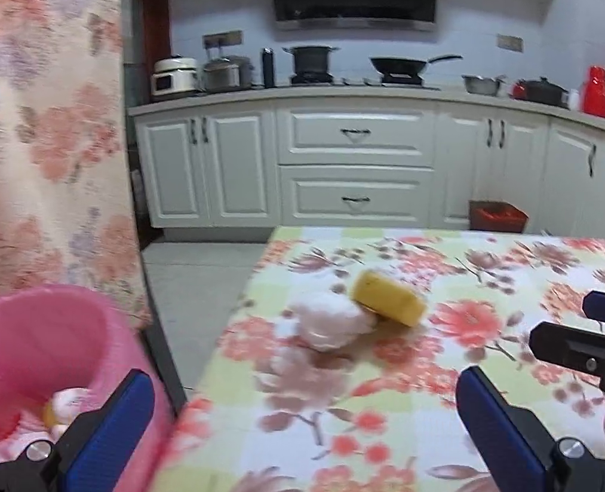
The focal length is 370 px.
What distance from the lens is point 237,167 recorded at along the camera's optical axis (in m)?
1.763

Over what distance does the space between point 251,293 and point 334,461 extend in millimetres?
212

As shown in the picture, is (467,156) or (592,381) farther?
(467,156)

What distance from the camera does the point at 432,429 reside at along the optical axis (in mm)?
215

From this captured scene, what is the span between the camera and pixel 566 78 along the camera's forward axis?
1484 millimetres

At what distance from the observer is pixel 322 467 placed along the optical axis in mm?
197

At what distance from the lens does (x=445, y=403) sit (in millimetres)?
235

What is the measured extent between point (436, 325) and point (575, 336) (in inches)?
7.71

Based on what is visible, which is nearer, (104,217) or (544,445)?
(544,445)

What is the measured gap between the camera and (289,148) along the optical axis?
168.8 centimetres

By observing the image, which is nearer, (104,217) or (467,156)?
(104,217)

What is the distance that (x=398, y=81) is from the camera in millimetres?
1690

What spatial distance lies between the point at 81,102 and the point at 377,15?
182.2 centimetres

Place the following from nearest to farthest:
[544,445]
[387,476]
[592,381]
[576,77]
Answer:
[544,445] → [387,476] → [592,381] → [576,77]

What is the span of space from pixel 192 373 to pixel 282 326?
2.979 ft

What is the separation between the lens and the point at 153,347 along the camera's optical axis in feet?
2.380

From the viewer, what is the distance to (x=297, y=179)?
1.747 m

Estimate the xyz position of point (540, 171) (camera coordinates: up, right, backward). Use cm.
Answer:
(38.2, 116.0, -151.4)

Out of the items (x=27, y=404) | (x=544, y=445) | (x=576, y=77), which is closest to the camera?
(x=544, y=445)

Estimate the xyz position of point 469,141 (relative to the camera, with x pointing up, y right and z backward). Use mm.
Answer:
(492, 763, -1534)

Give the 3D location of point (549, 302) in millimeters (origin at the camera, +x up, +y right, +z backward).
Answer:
(-57, 267, -331)

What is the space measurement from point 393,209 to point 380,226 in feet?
0.349

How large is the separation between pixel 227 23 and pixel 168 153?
937mm
